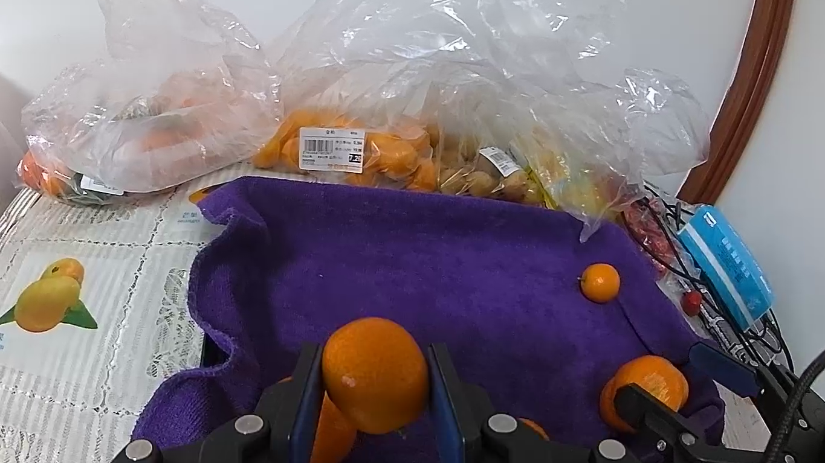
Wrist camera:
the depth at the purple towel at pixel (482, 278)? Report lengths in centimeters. 25.9 centimeters
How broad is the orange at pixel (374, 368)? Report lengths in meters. 0.030 meters
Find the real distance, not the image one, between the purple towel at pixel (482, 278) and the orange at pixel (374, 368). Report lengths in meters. 0.178 meters
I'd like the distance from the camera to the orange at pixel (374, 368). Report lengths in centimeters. 9.9 centimeters
